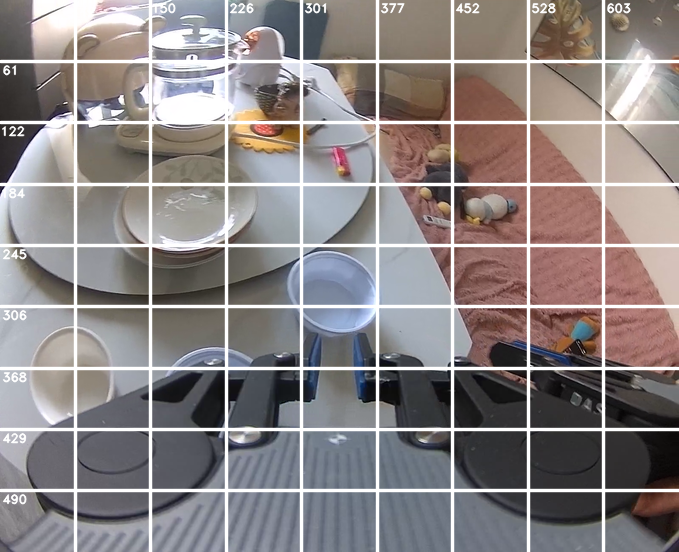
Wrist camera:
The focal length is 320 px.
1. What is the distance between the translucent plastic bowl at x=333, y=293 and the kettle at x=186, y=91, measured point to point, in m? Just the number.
0.414
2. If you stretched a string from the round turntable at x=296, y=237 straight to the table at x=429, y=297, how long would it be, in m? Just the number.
0.227
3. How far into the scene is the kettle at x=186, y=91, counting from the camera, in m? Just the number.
0.434
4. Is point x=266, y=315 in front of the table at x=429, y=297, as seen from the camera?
yep
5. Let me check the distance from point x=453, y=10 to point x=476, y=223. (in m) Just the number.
1.364
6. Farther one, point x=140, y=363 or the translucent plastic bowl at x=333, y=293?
translucent plastic bowl at x=333, y=293
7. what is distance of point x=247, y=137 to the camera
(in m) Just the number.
0.566
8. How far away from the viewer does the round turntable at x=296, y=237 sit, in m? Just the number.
0.465
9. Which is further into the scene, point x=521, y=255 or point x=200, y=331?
point x=521, y=255
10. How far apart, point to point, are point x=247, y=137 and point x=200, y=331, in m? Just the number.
0.389
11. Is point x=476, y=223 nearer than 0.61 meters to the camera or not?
nope
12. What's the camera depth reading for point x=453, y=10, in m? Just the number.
1.372
